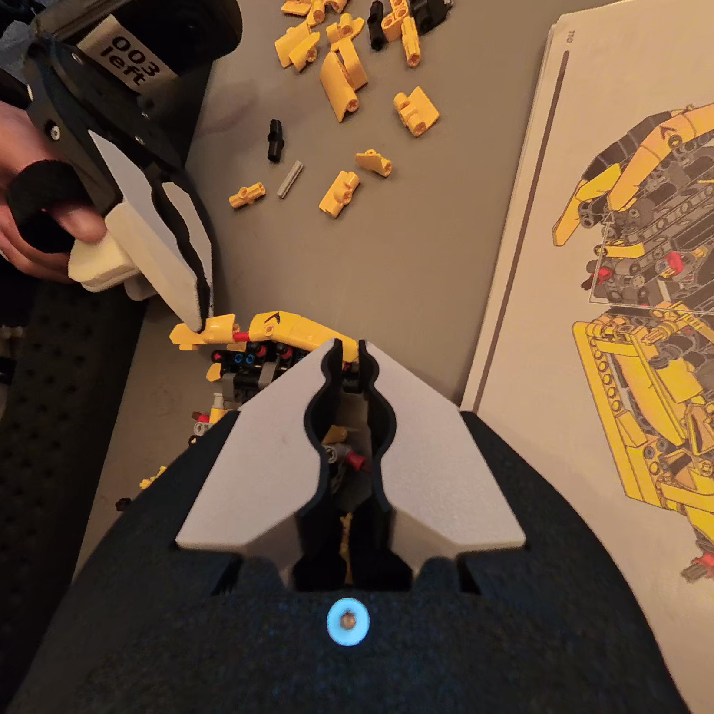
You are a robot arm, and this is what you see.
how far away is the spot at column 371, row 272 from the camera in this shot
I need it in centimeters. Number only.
19.1

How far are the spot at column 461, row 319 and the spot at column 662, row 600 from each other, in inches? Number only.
4.7

